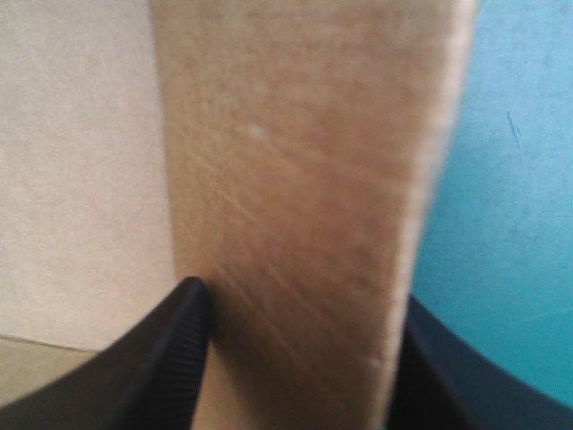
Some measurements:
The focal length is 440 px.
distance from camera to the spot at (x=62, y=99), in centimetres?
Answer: 17.2 cm
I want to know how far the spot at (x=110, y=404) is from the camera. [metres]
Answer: 0.064 m
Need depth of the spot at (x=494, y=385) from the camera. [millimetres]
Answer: 73 mm
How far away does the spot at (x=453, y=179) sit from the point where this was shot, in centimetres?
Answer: 15.6 cm
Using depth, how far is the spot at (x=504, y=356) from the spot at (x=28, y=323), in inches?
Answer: 8.2 in
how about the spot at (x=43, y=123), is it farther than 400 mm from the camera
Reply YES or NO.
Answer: NO
